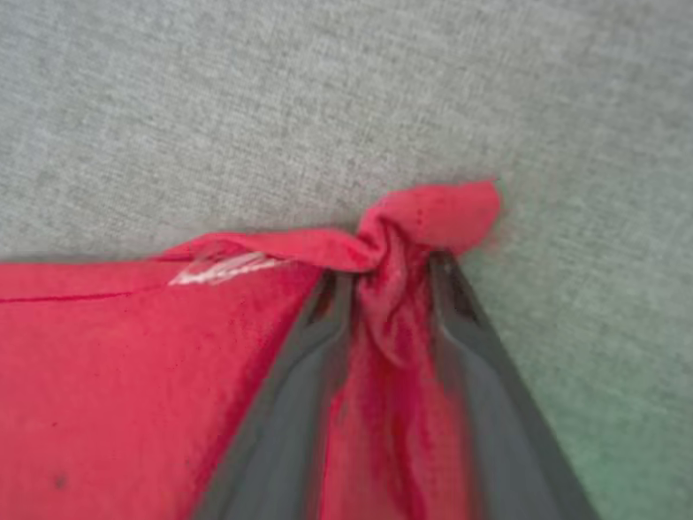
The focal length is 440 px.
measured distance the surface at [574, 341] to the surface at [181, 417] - 9 centimeters
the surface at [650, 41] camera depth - 8 centimeters
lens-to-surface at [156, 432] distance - 10 centimeters
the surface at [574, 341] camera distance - 9 centimeters
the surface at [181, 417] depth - 10 centimeters
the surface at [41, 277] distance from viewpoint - 10 centimeters
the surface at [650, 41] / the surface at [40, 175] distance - 14 centimeters
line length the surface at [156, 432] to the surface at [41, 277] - 4 centimeters
